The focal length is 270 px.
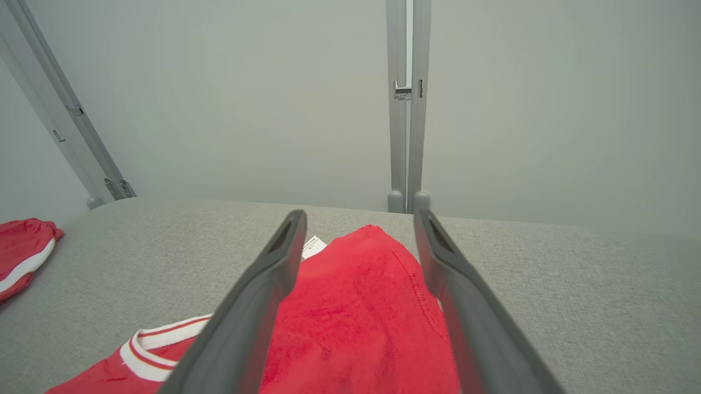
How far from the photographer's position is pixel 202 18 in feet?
1.907

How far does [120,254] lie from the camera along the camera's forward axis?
364 mm

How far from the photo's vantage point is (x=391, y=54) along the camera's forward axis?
0.532m

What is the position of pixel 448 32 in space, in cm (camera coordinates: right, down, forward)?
(17.9, -30.0, 48.7)

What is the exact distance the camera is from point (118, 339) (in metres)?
0.251

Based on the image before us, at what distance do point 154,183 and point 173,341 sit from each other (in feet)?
2.835

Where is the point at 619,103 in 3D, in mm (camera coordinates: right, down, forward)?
(483, -168, 467)

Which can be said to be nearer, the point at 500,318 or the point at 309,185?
the point at 500,318

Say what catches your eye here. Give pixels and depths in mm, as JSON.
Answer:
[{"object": "jersey", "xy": [355, 318], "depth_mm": 199}]

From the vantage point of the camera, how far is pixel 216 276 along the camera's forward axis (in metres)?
0.309

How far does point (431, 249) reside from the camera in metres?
0.087

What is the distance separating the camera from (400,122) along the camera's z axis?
0.598m

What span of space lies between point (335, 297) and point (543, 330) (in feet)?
0.596

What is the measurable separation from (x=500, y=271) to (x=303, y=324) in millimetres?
215

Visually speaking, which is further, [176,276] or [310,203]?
[310,203]

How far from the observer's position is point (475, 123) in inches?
22.01

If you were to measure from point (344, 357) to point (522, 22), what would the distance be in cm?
57.0

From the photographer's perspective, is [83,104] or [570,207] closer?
[570,207]
